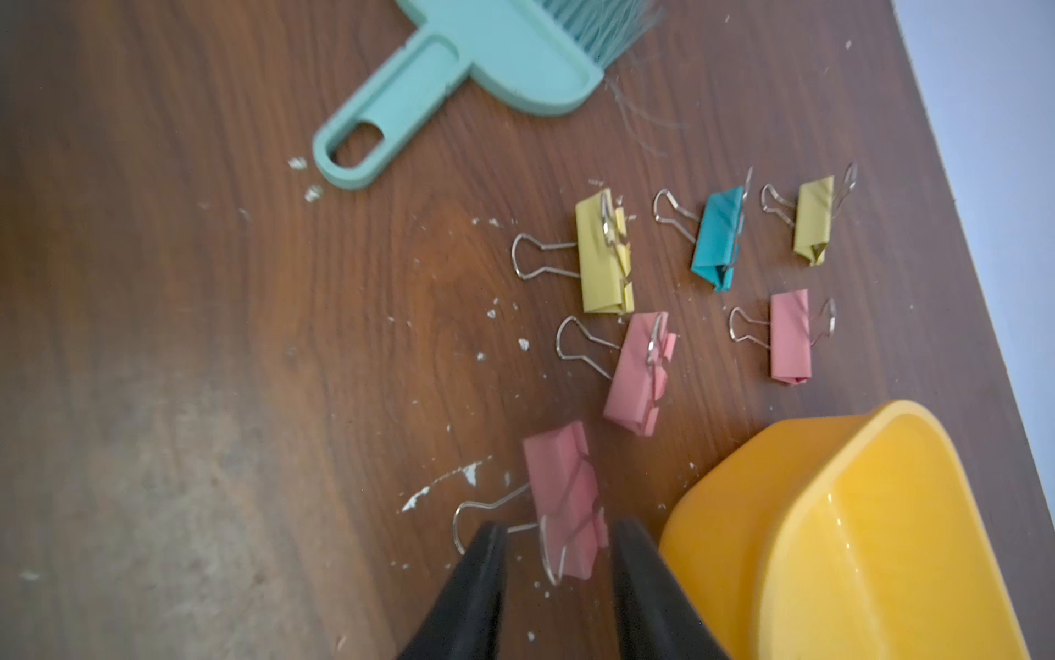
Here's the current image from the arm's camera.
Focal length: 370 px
Can you estimate how wide the pink clip seen at (639, 383) actually is? Use a full sentence.

Edge to edge, the pink clip seen at (639, 383) spans 0.026 m.

How long is the pink clip seen at (639, 383), as best you can tell? Use a full sentence.

The real-world length of the pink clip seen at (639, 383) comes to approximately 0.055 m.

What is the distance between the camera and the pink clip seen at (639, 383)? Use a full sentence.

Seen from the camera, the pink clip seen at (639, 383) lies at a depth of 0.178 m.

